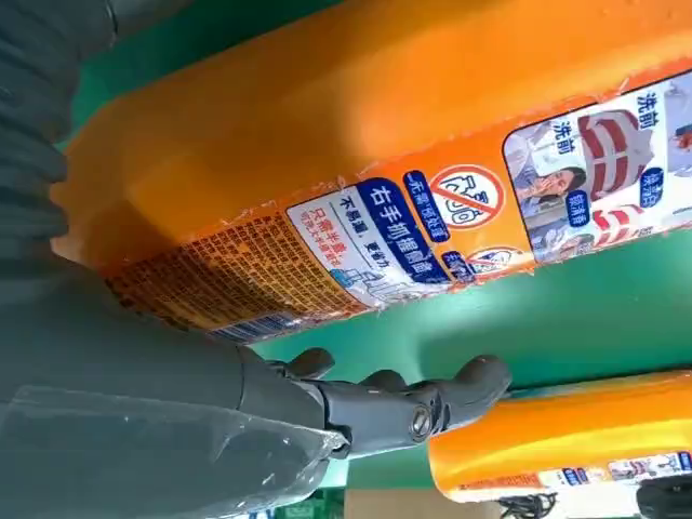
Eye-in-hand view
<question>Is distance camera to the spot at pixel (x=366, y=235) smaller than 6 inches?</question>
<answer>yes</answer>
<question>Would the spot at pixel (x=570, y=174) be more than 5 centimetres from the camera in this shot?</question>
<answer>yes</answer>
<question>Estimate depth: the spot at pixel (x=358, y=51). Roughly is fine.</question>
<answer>9 centimetres</answer>
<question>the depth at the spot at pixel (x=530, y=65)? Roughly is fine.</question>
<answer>8 centimetres</answer>
